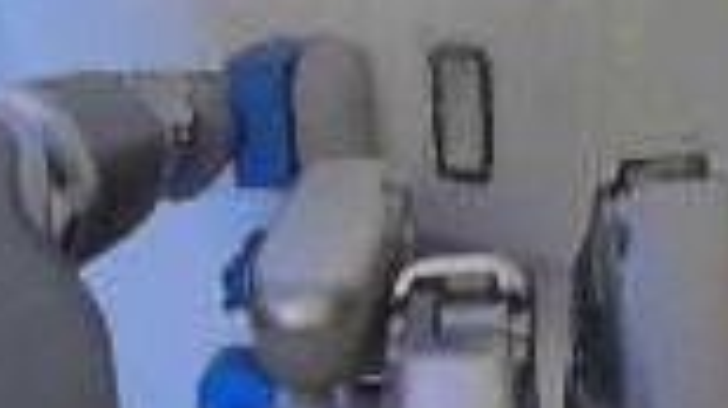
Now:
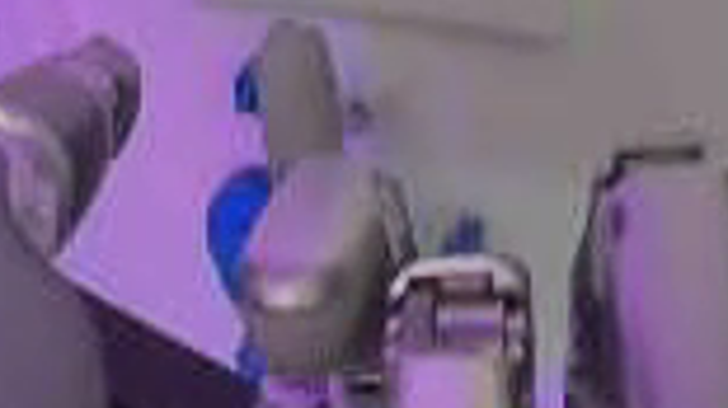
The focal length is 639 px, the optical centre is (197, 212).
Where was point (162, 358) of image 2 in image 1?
out of view
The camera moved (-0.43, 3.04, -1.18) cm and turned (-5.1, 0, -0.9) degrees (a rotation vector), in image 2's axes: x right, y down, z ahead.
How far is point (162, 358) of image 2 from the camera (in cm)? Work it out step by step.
In image 1: out of view, so can't triangulate
Depth ≈ 35.6 cm
